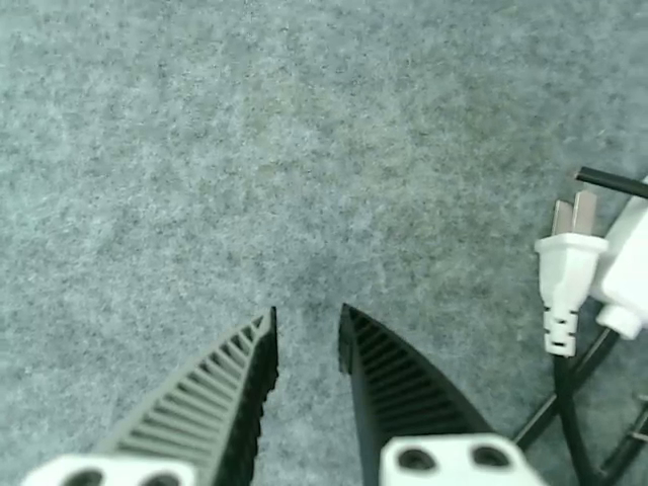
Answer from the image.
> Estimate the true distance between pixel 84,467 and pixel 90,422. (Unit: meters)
0.088 m
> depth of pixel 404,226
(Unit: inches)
6.0 in
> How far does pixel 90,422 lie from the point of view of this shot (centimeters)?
14.8 cm
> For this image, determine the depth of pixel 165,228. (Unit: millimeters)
155 mm
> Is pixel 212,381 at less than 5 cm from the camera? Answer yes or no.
no
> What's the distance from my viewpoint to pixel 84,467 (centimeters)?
7.1 cm
